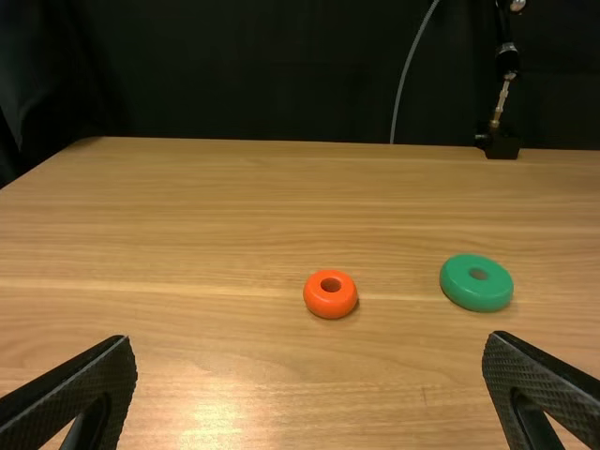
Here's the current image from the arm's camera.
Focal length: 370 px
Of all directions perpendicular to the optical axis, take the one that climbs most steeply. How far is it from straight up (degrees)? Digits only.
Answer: 34
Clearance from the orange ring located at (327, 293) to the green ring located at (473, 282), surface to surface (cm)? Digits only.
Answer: 7.7
